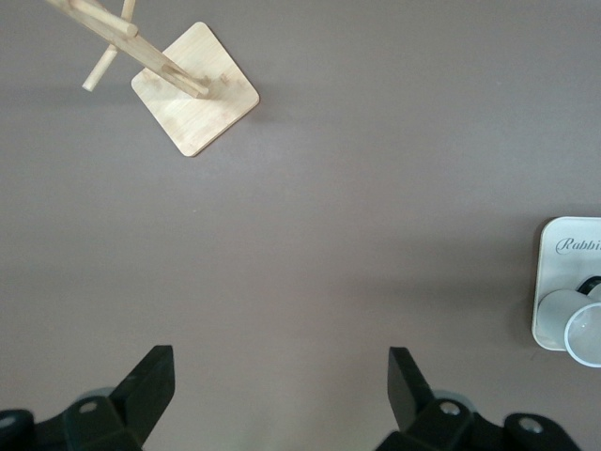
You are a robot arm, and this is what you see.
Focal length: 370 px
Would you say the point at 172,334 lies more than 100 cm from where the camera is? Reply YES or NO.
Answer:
NO.
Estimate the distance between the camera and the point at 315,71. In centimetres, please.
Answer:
58.8 cm.
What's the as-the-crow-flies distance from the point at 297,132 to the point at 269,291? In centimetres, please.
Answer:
27.4 cm.
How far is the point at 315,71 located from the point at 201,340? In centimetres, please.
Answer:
50.2 cm.
